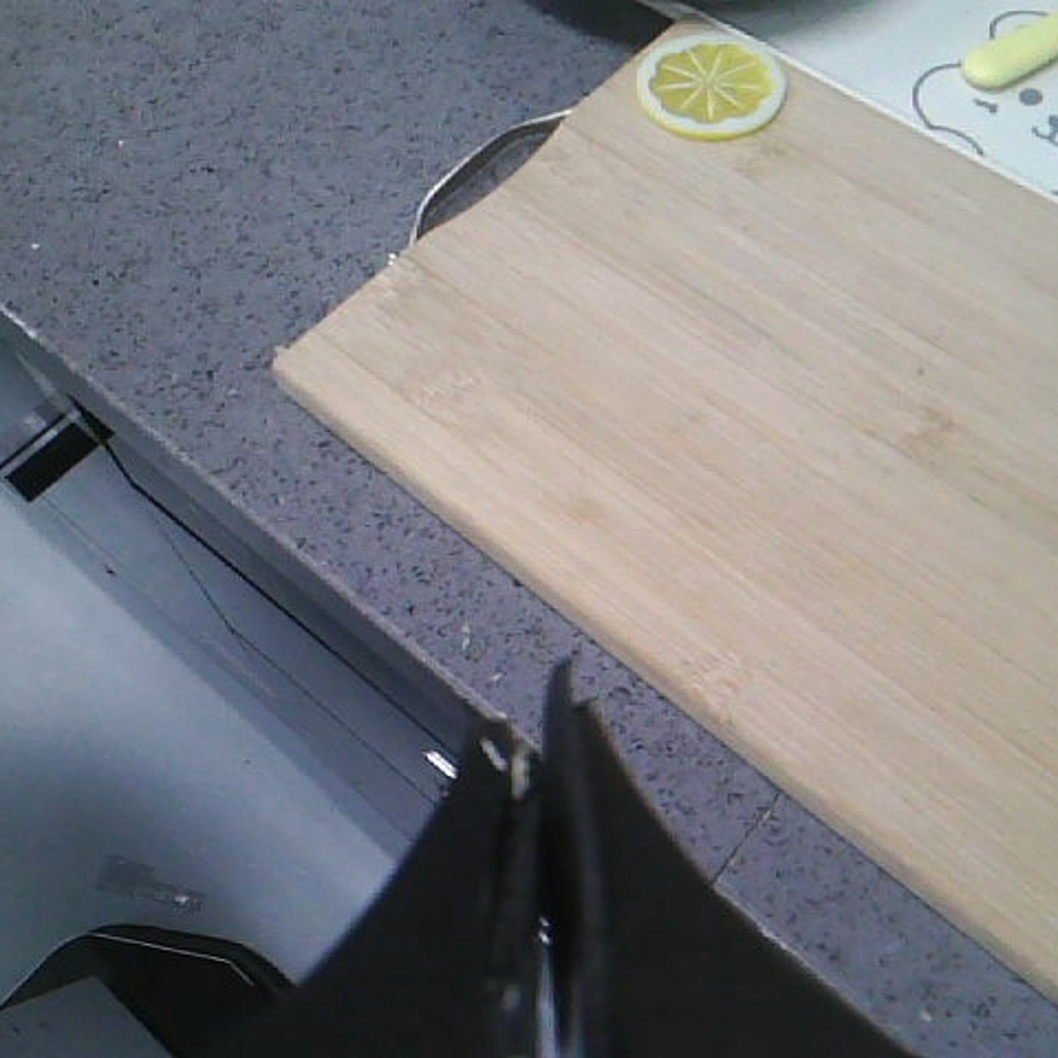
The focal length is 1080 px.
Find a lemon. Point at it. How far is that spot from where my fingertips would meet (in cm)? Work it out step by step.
Where the fingertips would meet: at (545, 801), depth ≈ 11.7 cm
Lemon: at (708, 87), depth ≈ 42.8 cm
Ahead = object depth - fingertip depth = 42.8 - 11.7 = 31.1 cm
Right of the fingertips ≈ 7.2 cm
Down from the fingertips ≈ -19.5 cm
Distance = sqrt(ahead^2 + right^2 + down^2) = sqrt(31.1^2 + 7.2^2 + (-19.5)^2) = 37.4 cm
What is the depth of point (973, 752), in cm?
30.3
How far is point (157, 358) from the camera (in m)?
0.395
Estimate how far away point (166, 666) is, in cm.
122.6
